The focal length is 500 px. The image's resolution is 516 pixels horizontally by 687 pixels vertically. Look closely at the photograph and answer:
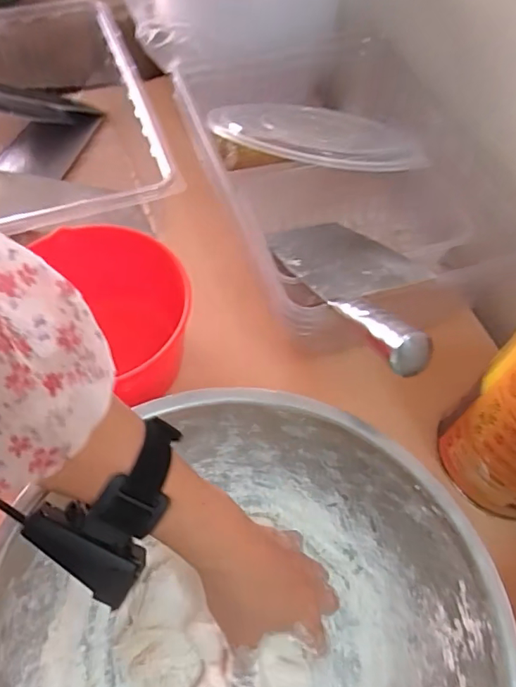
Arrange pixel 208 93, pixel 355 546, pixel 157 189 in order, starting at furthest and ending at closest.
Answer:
pixel 208 93
pixel 157 189
pixel 355 546

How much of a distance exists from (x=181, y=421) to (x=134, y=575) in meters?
0.135

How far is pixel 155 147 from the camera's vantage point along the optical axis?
0.558 meters

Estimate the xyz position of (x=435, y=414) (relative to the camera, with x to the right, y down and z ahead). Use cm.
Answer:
(17.8, 7.3, 51.0)

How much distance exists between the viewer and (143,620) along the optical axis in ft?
1.163

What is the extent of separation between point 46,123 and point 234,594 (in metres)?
0.673

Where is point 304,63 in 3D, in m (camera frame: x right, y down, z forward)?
(0.056, -0.346, 0.682)

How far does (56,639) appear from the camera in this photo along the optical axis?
1.151ft

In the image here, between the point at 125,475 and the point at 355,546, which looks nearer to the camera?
the point at 125,475

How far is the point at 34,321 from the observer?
246mm

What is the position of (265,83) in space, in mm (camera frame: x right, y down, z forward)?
(7, -314, 660)

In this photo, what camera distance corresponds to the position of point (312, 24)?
2.404ft

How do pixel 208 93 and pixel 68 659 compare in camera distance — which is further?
pixel 208 93

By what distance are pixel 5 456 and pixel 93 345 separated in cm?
6.6

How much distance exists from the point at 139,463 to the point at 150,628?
167 millimetres

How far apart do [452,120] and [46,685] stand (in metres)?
0.669

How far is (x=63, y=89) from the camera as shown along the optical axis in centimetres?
76.4

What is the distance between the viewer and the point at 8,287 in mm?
248

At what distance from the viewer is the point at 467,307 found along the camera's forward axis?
0.551 meters

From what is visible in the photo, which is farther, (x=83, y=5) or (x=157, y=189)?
(x=83, y=5)

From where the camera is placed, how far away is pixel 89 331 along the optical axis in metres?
0.246

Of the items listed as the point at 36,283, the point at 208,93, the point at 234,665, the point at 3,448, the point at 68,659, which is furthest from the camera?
the point at 208,93

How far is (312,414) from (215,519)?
0.441 feet
